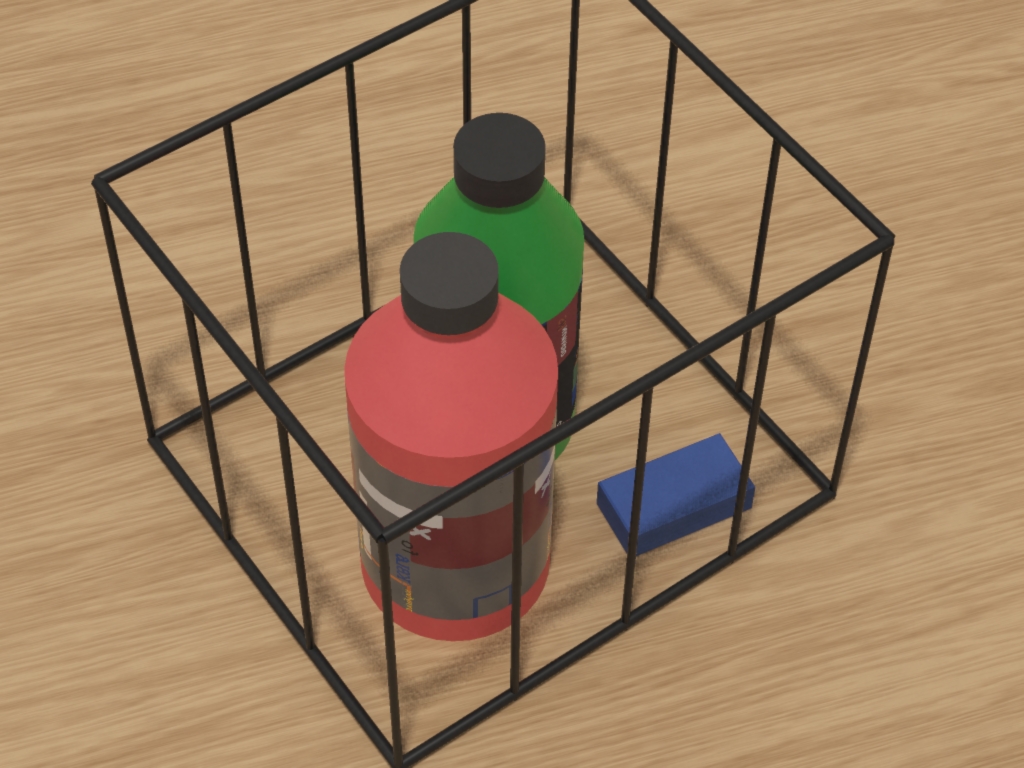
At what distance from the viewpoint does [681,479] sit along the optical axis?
808 millimetres

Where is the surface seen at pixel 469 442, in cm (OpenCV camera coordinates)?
(-1.3, 1.8, 69.1)

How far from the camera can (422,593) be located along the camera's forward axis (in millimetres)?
762

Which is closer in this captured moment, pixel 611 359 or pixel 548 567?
pixel 548 567

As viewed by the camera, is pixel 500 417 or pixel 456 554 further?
pixel 456 554

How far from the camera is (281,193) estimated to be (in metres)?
0.908

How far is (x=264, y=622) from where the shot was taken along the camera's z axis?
789 millimetres

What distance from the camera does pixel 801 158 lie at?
72.1cm

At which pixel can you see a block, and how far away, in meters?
(676, 494), 0.804 meters

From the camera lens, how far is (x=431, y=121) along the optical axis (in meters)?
0.932

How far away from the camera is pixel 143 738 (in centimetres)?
76.2

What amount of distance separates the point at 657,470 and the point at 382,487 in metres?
0.131

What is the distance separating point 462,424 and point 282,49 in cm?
32.1

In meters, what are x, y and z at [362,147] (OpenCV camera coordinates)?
(-0.062, -0.098, 0.923)

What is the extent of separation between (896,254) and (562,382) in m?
0.175

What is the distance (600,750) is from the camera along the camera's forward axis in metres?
0.761

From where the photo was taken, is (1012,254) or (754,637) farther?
(1012,254)

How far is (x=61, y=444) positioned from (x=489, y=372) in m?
0.221
